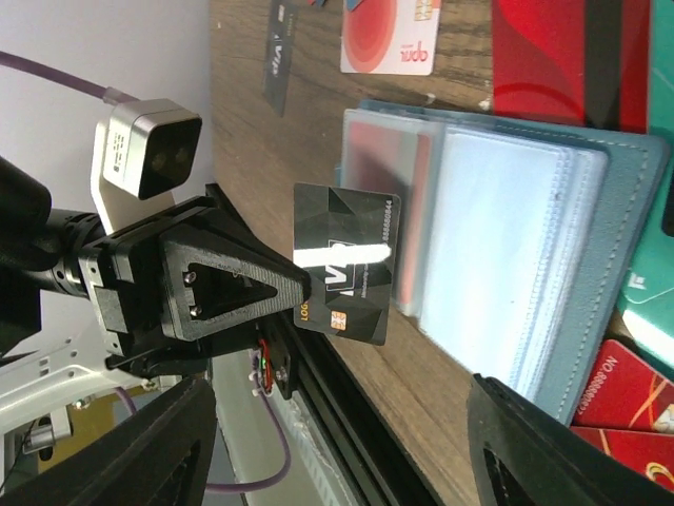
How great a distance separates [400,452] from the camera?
0.26 meters

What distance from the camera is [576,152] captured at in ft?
0.41

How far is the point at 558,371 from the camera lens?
0.14 meters

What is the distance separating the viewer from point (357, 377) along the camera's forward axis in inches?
11.60

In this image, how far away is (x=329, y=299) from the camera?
0.22 m

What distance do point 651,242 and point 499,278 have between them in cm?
5.0

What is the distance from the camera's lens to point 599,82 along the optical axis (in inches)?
4.80

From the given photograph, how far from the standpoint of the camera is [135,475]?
0.208 feet

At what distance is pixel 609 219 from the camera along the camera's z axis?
0.403 ft

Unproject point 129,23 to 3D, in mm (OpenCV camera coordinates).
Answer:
(-271, -302, 536)

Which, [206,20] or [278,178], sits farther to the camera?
[206,20]

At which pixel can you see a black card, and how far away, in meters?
[343, 264], 0.211 meters

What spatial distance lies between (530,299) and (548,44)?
0.09 m

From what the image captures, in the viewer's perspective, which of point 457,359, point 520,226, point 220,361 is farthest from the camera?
point 220,361

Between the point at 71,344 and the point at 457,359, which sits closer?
the point at 457,359

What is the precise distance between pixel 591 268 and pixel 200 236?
0.18 metres

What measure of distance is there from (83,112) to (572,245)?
0.63 m

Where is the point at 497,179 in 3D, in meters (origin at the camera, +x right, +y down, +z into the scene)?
(0.059, -0.027, 0.148)
